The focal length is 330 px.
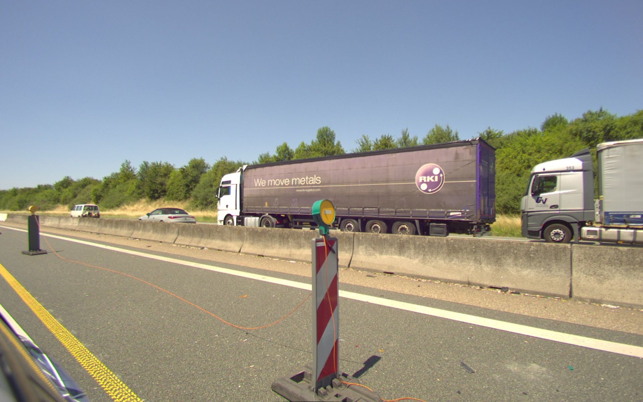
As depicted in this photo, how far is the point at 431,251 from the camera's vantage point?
643cm

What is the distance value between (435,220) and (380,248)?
6.64 meters

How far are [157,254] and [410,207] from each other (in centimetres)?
939

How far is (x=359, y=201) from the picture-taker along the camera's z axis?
15142 mm

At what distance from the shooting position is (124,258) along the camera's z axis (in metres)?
9.68

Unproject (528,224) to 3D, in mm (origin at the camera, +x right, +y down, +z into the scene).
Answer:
(7295, 817, 11509)

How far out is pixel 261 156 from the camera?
194ft

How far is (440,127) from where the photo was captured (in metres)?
32.4

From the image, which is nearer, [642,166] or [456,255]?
[456,255]

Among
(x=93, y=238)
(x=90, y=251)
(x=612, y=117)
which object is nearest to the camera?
(x=90, y=251)

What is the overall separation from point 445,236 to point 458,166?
2.60 metres

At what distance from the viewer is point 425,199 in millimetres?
13273

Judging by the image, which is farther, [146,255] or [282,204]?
[282,204]

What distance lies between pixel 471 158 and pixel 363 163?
457 cm

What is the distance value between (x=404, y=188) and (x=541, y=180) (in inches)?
187

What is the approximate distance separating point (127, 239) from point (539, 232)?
16.4 m

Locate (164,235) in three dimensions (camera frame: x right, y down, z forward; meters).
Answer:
(-6.06, 1.38, 13.34)

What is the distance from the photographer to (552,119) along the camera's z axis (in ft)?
114

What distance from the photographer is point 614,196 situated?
42.1 feet

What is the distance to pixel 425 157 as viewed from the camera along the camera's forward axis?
13310 mm

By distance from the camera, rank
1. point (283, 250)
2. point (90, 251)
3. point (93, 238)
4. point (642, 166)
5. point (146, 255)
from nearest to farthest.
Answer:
point (283, 250), point (146, 255), point (90, 251), point (642, 166), point (93, 238)

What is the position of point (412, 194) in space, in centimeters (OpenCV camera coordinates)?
(390, -21, 1363)

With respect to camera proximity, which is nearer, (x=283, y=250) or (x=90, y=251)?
(x=283, y=250)
